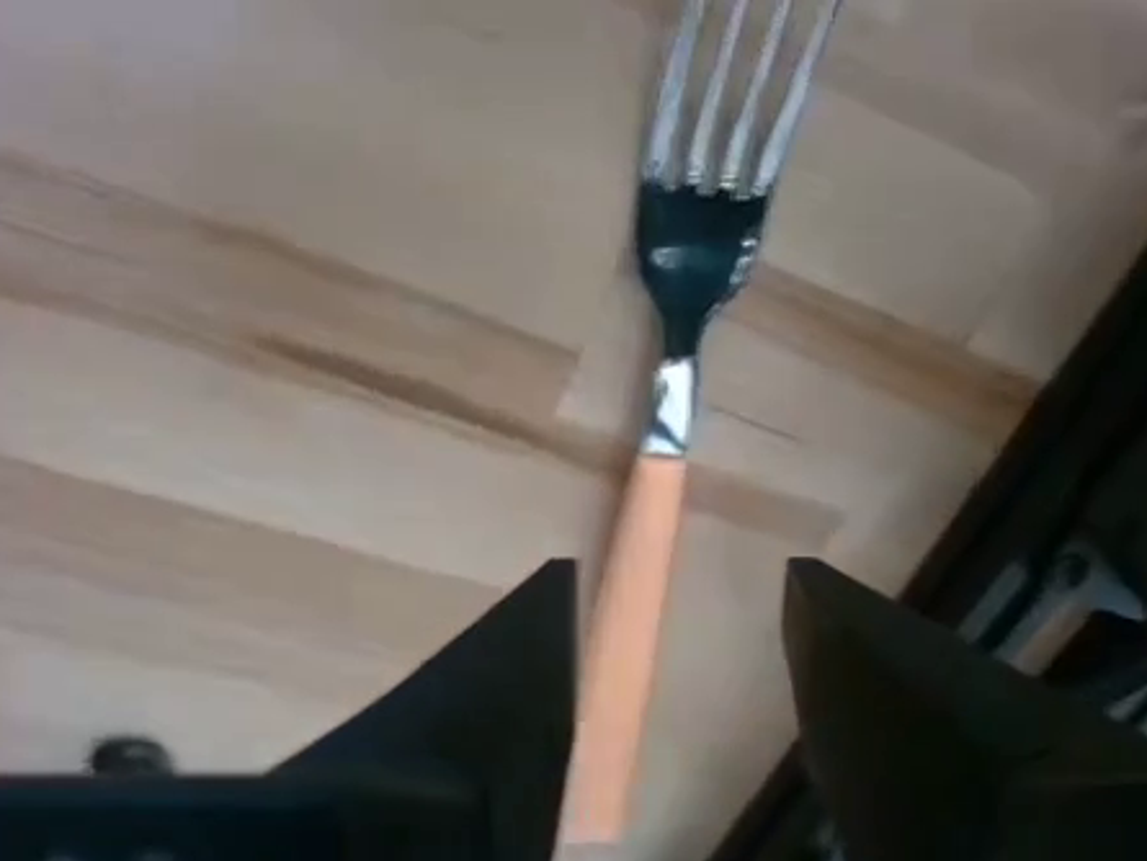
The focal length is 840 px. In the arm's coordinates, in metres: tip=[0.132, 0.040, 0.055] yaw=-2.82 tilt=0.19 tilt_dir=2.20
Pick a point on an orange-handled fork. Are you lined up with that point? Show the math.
Orange-handled fork: at (704, 184)
Going straight down, the gripper lands at: (656, 387)
Error right in the picture: about 0.008 m
Error up in the picture: about 0.037 m
Picture right, in the arm's axes = (cos(yaw), sin(yaw)) = (cos(-2.82), sin(-2.82)) = (-0.949, -0.316)
Picture up, in the arm's axes = (-sin(yaw), cos(yaw)) = (0.316, -0.949)
Move = error right * picture right + error up * picture up = 0.008 * (-0.949, -0.316) + 0.037 * (0.316, -0.949) = (0.004, -0.038) m
Target = tip + move = (0.132, 0.040) + (0.004, -0.038) = (0.136, 0.002) m
Length of the move = sqrt(0.004^2 + (-0.038)^2) = 0.038 m
Lined up (within 0.02 m)? 0.038 >= 0.02, so no
